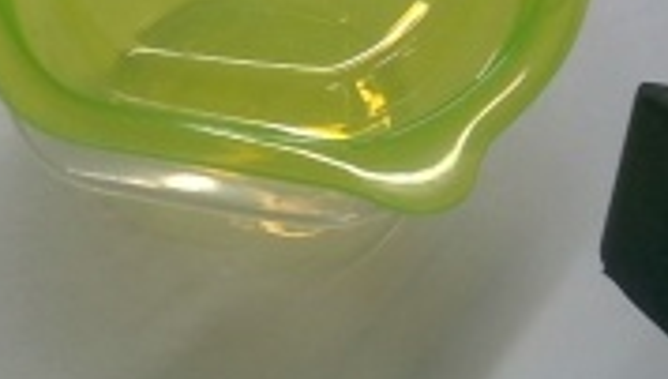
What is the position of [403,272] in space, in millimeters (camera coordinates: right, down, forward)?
(13, 17, 174)

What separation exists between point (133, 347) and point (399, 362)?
0.052m

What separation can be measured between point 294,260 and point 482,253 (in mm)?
39

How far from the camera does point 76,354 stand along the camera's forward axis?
0.156 metres

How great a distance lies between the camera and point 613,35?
0.215m

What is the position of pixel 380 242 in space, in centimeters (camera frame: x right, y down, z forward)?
(0.9, 1.1, 17.7)

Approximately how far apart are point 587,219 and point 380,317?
0.169ft

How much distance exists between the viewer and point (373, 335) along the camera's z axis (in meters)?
0.166

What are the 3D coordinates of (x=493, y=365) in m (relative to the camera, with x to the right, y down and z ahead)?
(0.029, 0.033, 0.167)

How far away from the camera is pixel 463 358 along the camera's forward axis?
16.7 centimetres

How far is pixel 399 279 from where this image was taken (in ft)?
0.569

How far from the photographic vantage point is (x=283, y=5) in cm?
17.5

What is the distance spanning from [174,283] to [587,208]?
9.0cm

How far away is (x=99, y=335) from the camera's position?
0.158 metres

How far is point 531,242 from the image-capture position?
7.17 inches

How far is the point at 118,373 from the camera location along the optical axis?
0.155 metres
